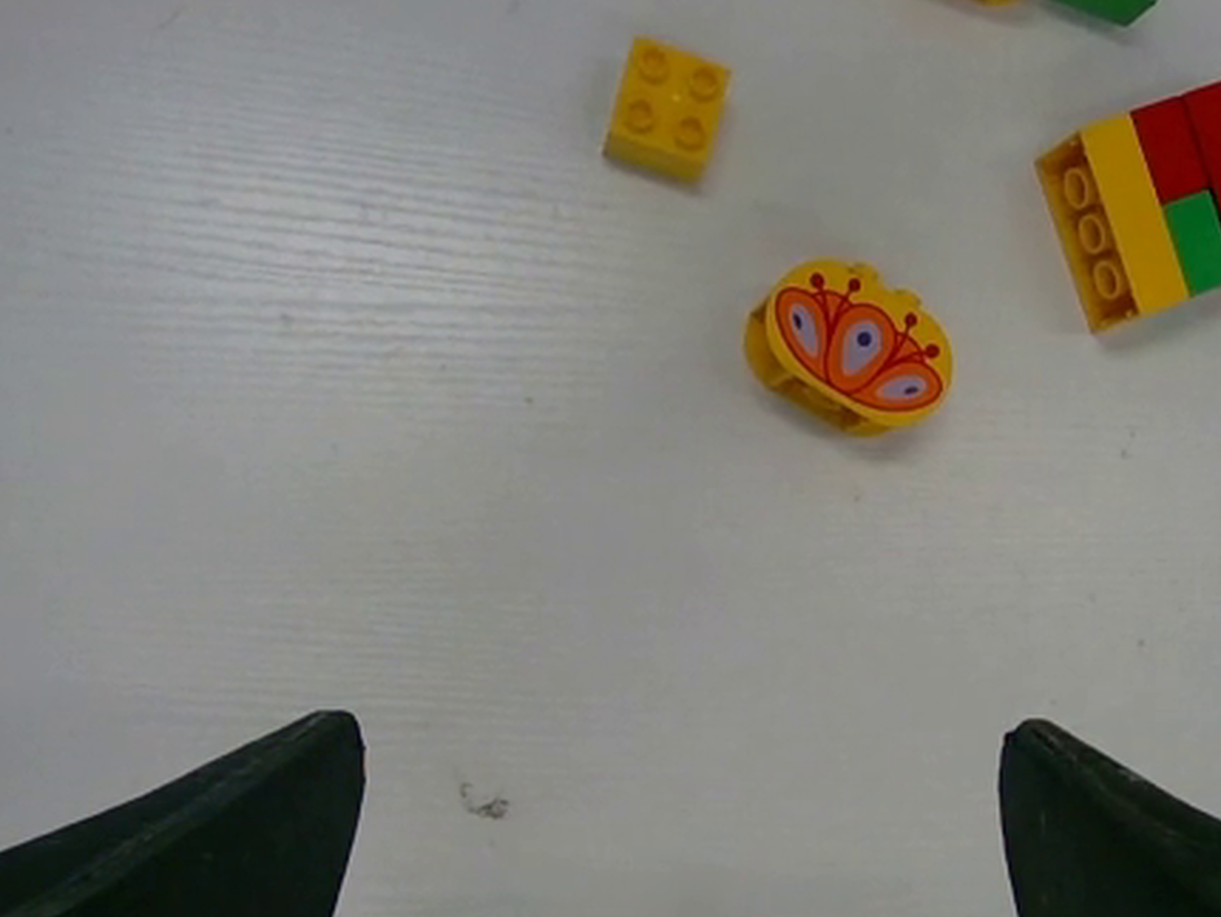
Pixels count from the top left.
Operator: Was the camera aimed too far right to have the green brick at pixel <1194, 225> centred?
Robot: no
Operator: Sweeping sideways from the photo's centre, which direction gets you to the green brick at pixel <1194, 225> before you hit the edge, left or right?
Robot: right
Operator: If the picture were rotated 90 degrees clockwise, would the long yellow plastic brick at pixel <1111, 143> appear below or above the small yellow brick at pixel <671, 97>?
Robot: below
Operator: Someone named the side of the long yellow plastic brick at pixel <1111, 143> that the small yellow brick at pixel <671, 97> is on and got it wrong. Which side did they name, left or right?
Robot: right
